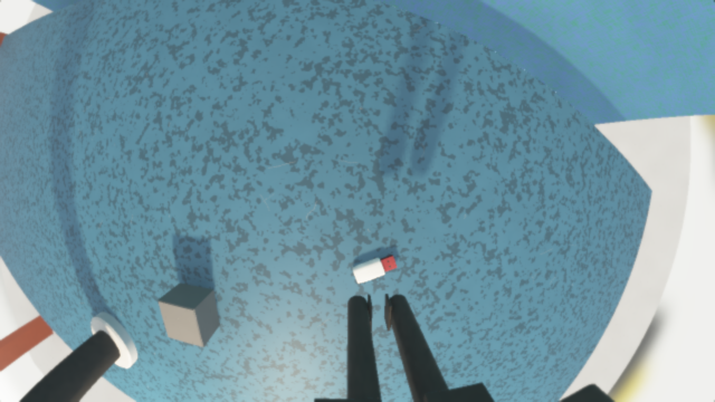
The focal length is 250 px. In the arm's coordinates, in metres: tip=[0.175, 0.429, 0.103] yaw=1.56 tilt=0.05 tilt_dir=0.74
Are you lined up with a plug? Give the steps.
Plug: at (373, 268)
Spot straight below the gripper: (368, 272)
Error right in the picture ≈ 0.004 m
Error up in the picture ≈ 0.004 m
Picture right, in the arm's axes = (cos(yaw), sin(yaw)) = (cos(1.56), sin(1.56)) = (0.011, 1.000)
Picture up, in the arm's axes = (-sin(yaw), cos(yaw)) = (-1.000, 0.011)
Move = error right × picture right + error up × picture up = 0.004 × (0.011, 1.000) + 0.004 × (-1.000, 0.011) = (-0.004, 0.004) m
Target = tip + move = (0.175, 0.429) + (-0.004, 0.004) = (0.171, 0.433) m
Length of the move = √((-0.004)² + 0.004²) = 0.006 m
Lined up (within 0.02 m)? 0.006 < 0.02, so yes
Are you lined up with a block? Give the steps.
Block: at (190, 314)
Spot straight below the gripper: (368, 272)
Error right in the picture ≈ -0.158 m
Error up in the picture ≈ -0.033 m
Picture right, in the arm's axes = (cos(yaw), sin(yaw)) = (cos(1.56), sin(1.56)) = (0.011, 1.000)
Picture up, in the arm's axes = (-sin(yaw), cos(yaw)) = (-1.000, 0.011)
Move = error right × picture right + error up × picture up = -0.158 × (0.011, 1.000) + (-0.033) × (-1.000, 0.011) = (0.031, -0.158) m
Target = tip + move = (0.175, 0.429) + (0.031, -0.158) = (0.206, 0.271) m
Length of the move = √(0.031² + (-0.158)²) = 0.161 m
Lined up (within 0.02 m)? 0.161 ≥ 0.02, so no
